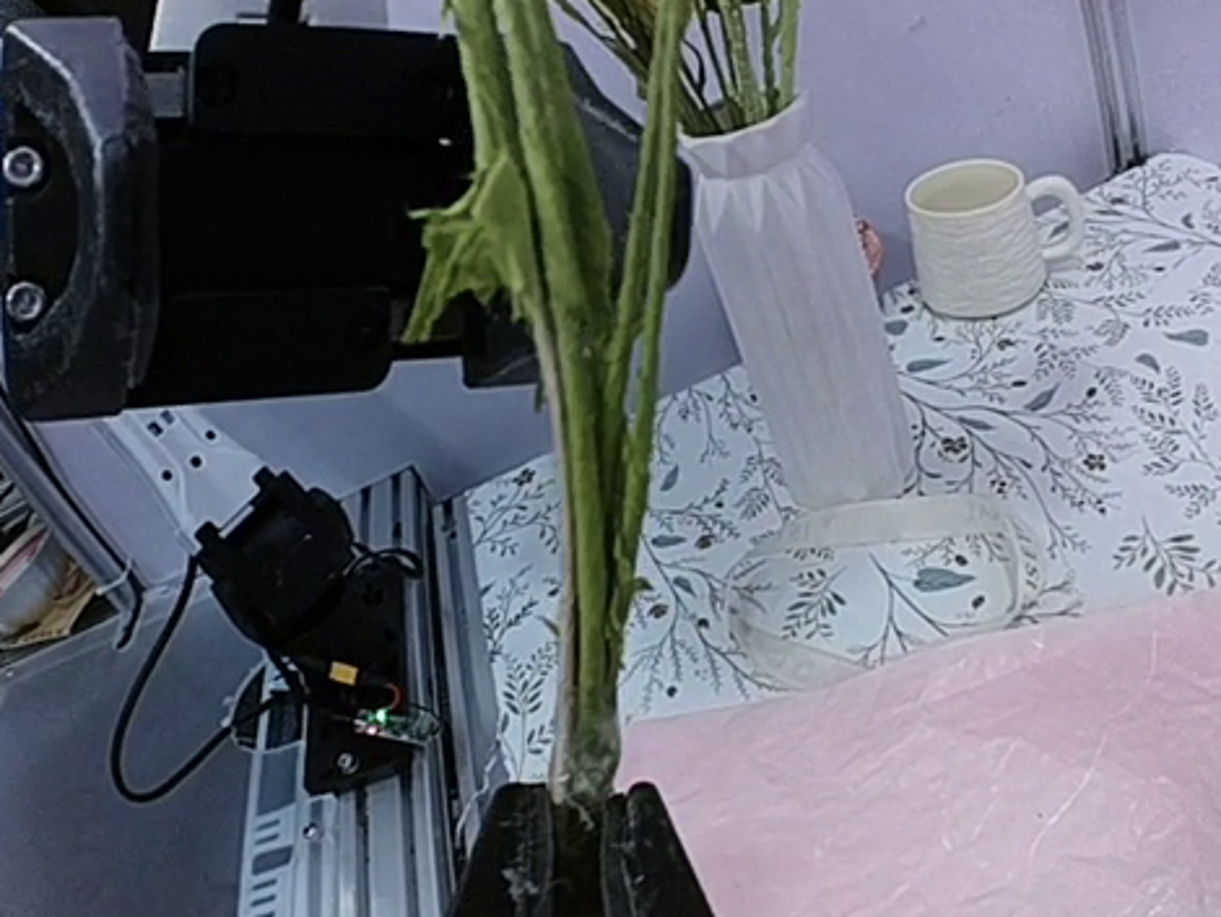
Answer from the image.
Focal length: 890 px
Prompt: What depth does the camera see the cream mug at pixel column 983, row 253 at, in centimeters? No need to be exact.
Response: Looks like 57 cm.

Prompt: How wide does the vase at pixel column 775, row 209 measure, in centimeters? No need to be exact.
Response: The vase at pixel column 775, row 209: about 8 cm.

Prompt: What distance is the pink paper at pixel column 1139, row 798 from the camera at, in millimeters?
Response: 277 mm.

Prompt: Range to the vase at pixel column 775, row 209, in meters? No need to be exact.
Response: Looks like 0.40 m.

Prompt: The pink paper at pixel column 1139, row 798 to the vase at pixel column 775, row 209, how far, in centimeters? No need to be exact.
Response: Estimated: 31 cm.

